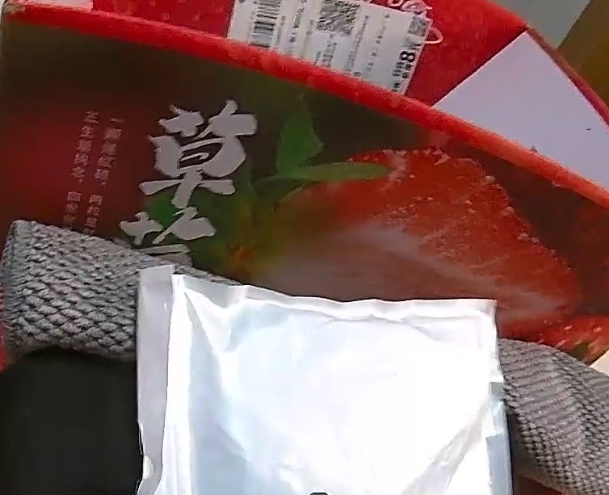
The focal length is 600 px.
Input: Is it more than 8 cm from the camera to pixel <292, 190>? Answer yes or no.
Output: Yes
Input: Camera distance of pixel <225, 31>?
Output: 37.3 cm
Input: what's the real distance pixel <451, 221> to pixel <225, 31>
Output: 23.1 cm
Input: distance from camera to pixel <451, 221>?
Output: 21.0 cm
Input: Camera distance of pixel <340, 34>?
Output: 38.8 cm
Input: Check whether pixel <571, 312> lies at a greater depth than pixel <174, 459>. Answer yes or no.
Output: Yes
Input: How far from the camera would you say pixel <91, 24> is?
Output: 13.8 cm
Input: Could you tell me how far apart pixel <571, 312> and pixel <91, 24> really are?
Output: 23.3 cm
